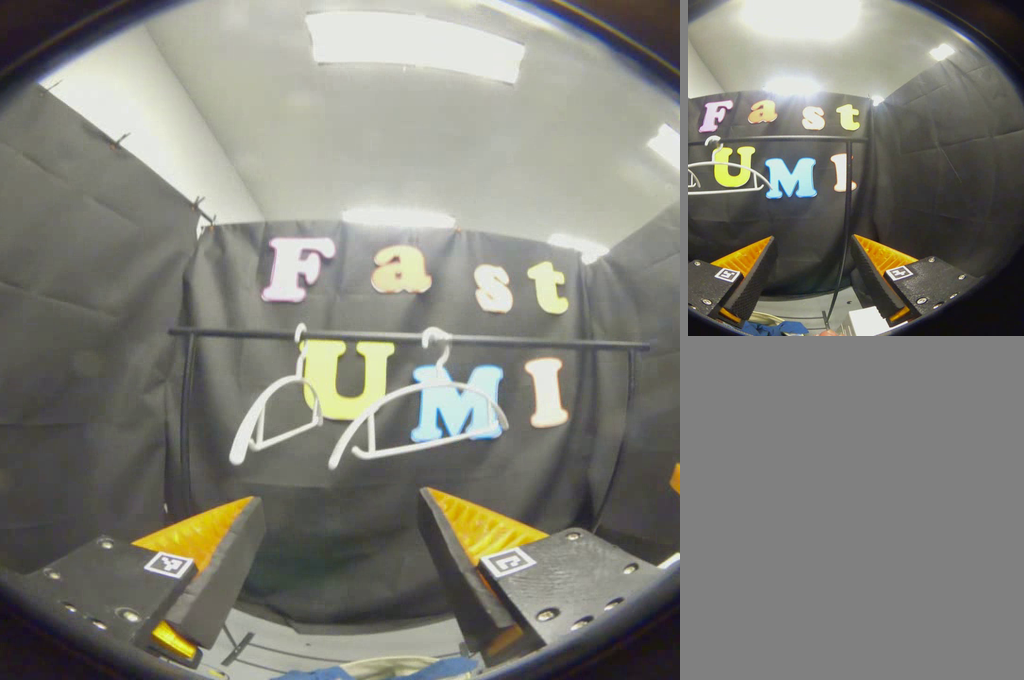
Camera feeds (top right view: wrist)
Give me the range from the camera to pixel <918, 136>.
(A) 42.2 centimetres
(B) 80.8 centimetres
Answer: B
Which of pixel <827, 93> and pixel <909, 189> is the camera farther from?
(A) pixel <909, 189>
(B) pixel <827, 93>
Answer: B
Is pixel <755, 115> or is pixel <844, 83> the farther one from the camera?
(A) pixel <844, 83>
(B) pixel <755, 115>
Answer: A
How far apart are pixel <918, 136> and pixel <827, 93> in real space, point to point?
(A) 25.0 centimetres
(B) 87.9 centimetres
(C) 46.9 centimetres
Answer: B
Tell me if pixel <777, 148> is beyond 60 centimetres from the camera.
(A) Yes
(B) No
Answer: A
Along the viewing direction, how far away is pixel <880, 149>?
(A) 195.7 centimetres
(B) 115.6 centimetres
Answer: B
